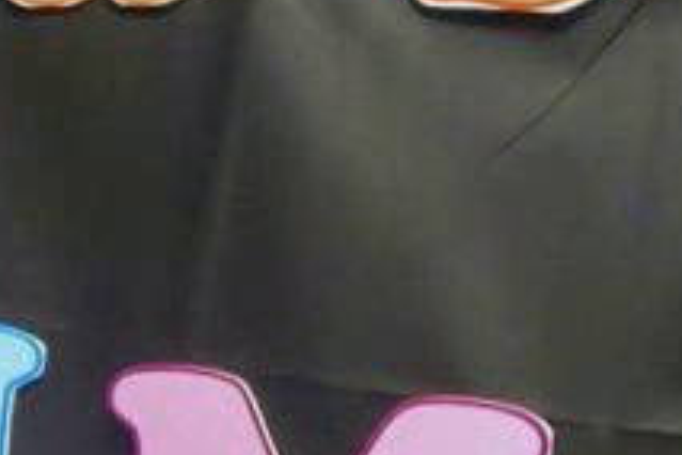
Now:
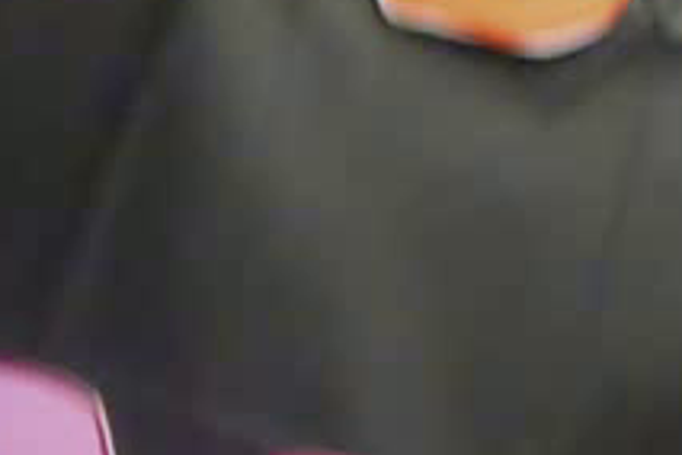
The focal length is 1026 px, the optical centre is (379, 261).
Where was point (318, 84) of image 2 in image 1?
[375, 77]
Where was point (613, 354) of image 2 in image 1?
[675, 270]
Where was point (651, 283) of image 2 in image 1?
out of view
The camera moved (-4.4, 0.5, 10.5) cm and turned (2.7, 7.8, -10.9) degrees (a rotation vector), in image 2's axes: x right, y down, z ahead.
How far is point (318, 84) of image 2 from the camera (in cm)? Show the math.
Match in image 1: (375, 77)
Lens distortion: too large to triangulate
Depth ≈ 73.6 cm
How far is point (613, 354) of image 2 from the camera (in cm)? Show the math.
Match in image 1: (675, 270)
Lens distortion: too large to triangulate
Depth ≈ 66.1 cm
